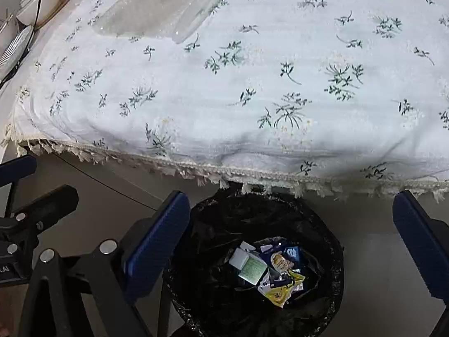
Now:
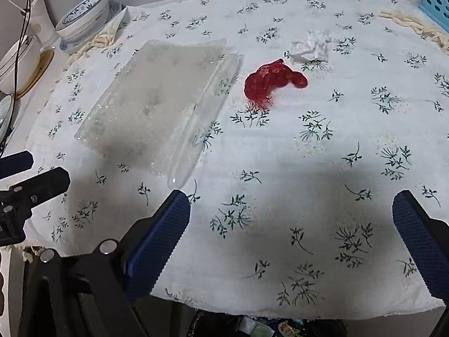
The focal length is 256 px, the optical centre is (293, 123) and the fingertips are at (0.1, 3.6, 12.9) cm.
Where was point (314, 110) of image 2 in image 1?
out of view
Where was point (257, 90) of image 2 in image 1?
out of view
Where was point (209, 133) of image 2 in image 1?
[216, 5]
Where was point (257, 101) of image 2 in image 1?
out of view
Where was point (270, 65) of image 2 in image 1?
out of view
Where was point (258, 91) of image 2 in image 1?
out of view
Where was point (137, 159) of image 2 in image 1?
[148, 31]
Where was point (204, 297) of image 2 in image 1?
[183, 127]
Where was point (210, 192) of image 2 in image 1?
[210, 40]
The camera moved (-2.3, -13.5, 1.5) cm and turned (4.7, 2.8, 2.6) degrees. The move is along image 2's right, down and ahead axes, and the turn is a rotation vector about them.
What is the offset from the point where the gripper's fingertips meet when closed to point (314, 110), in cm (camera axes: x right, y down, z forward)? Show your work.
In image 1: out of view, so can't triangulate
Depth by eye ≈ 30.4 cm
Right of the camera = (x − centre x) × depth / focal length = (314 − 293) × 30.4 / 256 = 2.5 cm
Down from the camera = (y − centre y) × depth / focal length = (110 − 123) × 30.4 / 256 = -1.5 cm
From the fingertips = (right, down, depth) − fingertips = (2.5, -1.5, 30.4) − (0.1, 3.6, 12.9) = (2.4, -5.1, 17.5) cm
Would closing now pinch that exact spot? no
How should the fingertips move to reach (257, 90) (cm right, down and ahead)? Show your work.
In image 1: out of view, so can't triangulate
Depth by eye ≈ 30.9 cm
Right of the camera ≈ -4.4 cm
Down from the camera ≈ -4.2 cm
From the fingertips = (right, down, depth) − fingertips = (-4.4, -4.2, 30.9) − (0.1, 3.6, 12.9) = (-4.5, -7.8, 18.0) cm
Would closing now pinch that exact spot? no
